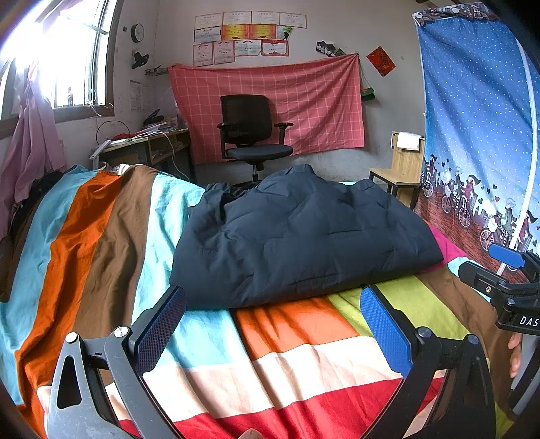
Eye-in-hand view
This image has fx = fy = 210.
Estimate the distance between the camera and the surface at (122, 248). In millimetres, please. Answer in a sentence.
From the viewpoint of this photo, the surface at (122, 248) is 402 mm away.
Find the distance between the surface at (112, 295) and the surface at (378, 100). In millimetres, please. Answer in a sentence.
The segment joining the surface at (112, 295) and the surface at (378, 100) has a length of 2649 mm.
If I'm looking through this camera, how far away is the surface at (325, 380), in millimetres? Answer in a sentence.
The distance between the lens and the surface at (325, 380) is 205 mm.
Distance, the surface at (122, 248) to the surface at (419, 280), in millimetres? Answer in a sentence.
Going straight from the surface at (122, 248) to the surface at (419, 280) covers 671 mm.
